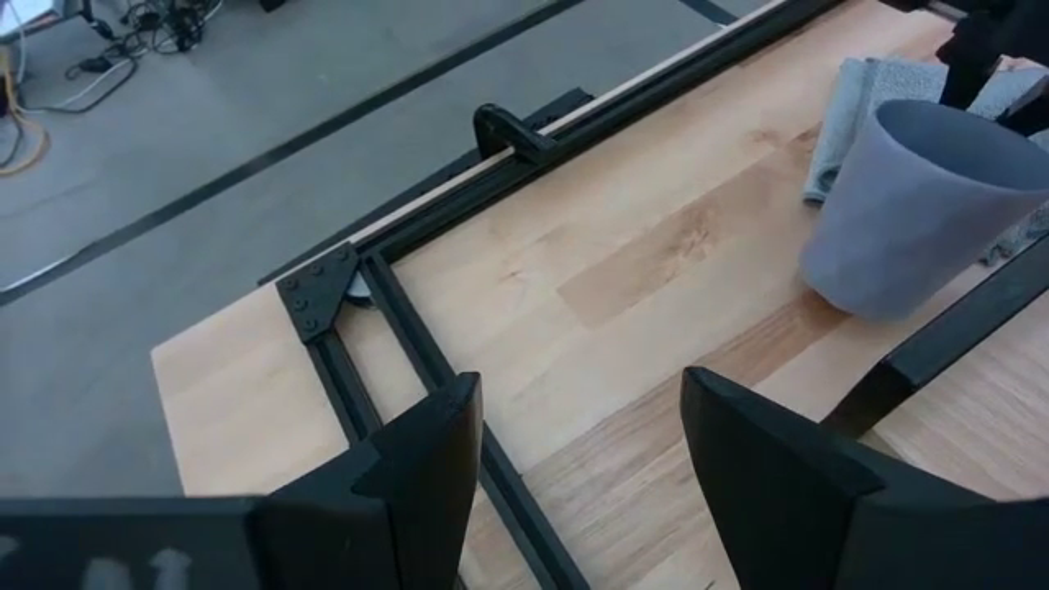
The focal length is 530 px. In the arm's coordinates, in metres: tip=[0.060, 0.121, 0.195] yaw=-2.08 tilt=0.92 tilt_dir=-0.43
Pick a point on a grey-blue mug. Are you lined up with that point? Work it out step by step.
Grey-blue mug: pixel (902, 207)
Spot straight below the gripper: (591, 546)
Offset right in the picture ≈ 0.156 m
Offset up in the picture ≈ 0.127 m
Picture right, in the arm's axes = (cos(yaw), sin(yaw)) = (cos(-2.08), sin(-2.08)) = (-0.487, -0.873)
Picture up, in the arm's axes = (-sin(yaw), cos(yaw)) = (0.873, -0.487)
Move = offset right × picture right + offset up × picture up = 0.156 × (-0.487, -0.873) + 0.127 × (0.873, -0.487) = (0.035, -0.198) m
Goal = tip + move = (0.060, 0.121) + (0.035, -0.198) = (0.095, -0.077) m
Length of the move = √(0.035² + (-0.198)²) = 0.201 m
Lined up (within 0.02 m)? 0.201 ≥ 0.02, so no
